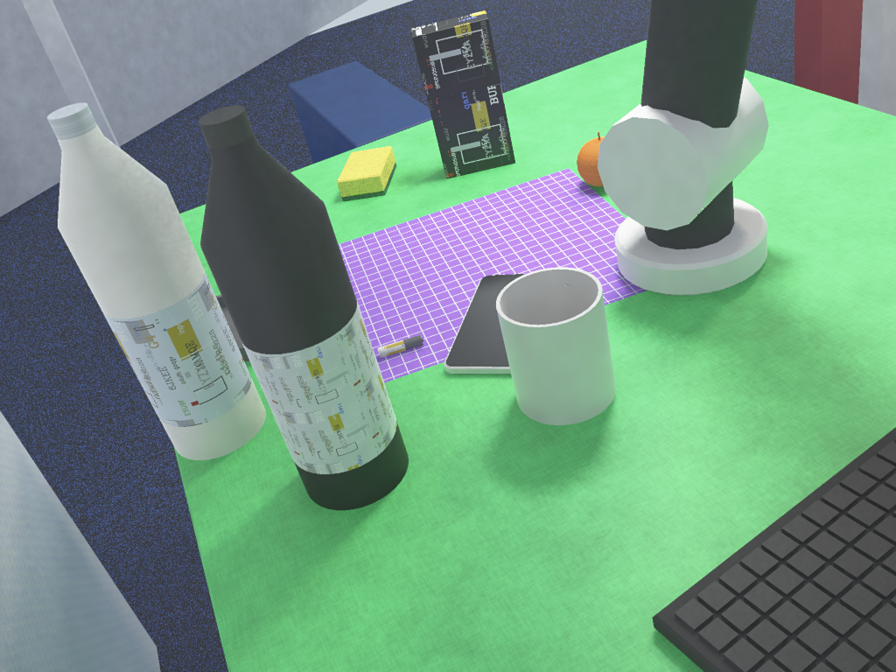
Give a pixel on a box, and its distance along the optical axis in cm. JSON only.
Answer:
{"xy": [464, 94], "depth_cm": 109.0}

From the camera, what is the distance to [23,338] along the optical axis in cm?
277.1

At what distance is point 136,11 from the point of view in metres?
4.176

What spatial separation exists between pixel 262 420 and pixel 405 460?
0.549 feet

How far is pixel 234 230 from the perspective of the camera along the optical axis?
0.553m

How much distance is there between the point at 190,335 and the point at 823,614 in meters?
0.503

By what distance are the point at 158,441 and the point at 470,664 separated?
5.794 feet

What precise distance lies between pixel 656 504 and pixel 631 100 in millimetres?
775

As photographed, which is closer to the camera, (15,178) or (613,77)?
(613,77)

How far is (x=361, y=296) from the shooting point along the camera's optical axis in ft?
3.117

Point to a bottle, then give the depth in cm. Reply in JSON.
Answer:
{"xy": [153, 291], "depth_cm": 68.0}

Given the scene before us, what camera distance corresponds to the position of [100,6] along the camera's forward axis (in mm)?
4014

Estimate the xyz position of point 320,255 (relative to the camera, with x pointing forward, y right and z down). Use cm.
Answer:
(57.7, -8.4, -5.4)

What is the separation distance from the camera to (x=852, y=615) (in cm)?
49.7

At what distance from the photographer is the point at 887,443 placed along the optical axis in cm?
60.0

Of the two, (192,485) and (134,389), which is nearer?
(192,485)

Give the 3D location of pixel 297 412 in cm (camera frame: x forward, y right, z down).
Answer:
(62.8, -10.8, 5.5)

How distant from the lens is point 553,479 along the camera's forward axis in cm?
66.1

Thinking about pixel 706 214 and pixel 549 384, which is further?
pixel 706 214
